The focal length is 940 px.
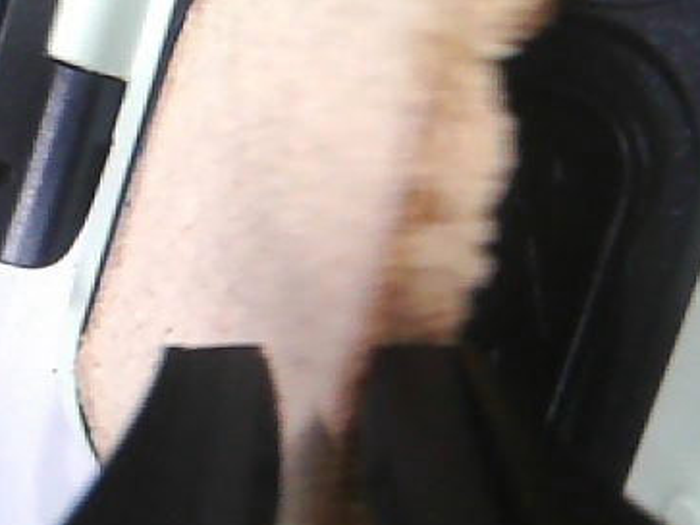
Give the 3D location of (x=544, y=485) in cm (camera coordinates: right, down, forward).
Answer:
(1.8, 2.0, 8.9)

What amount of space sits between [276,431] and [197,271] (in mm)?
52

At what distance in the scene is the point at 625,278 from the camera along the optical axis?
0.439ft

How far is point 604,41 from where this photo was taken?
13.6 centimetres

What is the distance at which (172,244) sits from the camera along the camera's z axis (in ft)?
0.504

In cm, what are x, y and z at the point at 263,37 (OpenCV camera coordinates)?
(-1.3, -3.4, 14.2)

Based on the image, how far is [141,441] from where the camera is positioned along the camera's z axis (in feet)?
0.309

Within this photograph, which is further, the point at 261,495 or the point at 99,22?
the point at 99,22

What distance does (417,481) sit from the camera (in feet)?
0.303

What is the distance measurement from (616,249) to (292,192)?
4.6 centimetres

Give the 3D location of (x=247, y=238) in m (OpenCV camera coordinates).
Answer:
(-0.015, -0.004, 0.138)

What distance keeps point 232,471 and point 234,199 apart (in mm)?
60

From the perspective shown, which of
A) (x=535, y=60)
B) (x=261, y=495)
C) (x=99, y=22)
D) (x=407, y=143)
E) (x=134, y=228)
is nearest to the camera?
(x=261, y=495)

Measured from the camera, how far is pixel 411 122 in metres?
0.123

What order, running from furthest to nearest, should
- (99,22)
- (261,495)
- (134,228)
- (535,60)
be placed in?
(99,22), (134,228), (535,60), (261,495)

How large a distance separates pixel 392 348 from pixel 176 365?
0.026 m

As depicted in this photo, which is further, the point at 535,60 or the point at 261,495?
the point at 535,60

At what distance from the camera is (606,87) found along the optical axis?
136 millimetres

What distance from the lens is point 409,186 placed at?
0.401ft

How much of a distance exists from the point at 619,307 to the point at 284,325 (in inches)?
1.83

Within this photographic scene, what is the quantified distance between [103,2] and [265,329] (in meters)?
0.118

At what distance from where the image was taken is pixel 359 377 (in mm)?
121

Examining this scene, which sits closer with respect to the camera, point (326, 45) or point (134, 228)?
point (326, 45)
